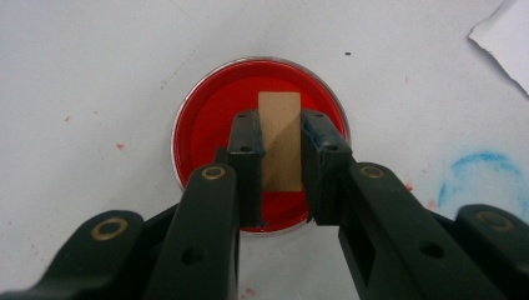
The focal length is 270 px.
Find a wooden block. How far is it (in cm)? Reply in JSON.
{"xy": [280, 104], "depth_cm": 9.4}
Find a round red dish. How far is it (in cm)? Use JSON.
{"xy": [222, 95], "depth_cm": 12.5}
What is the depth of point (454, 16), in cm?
13.1
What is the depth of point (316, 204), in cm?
8.4
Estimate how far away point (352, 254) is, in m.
0.075
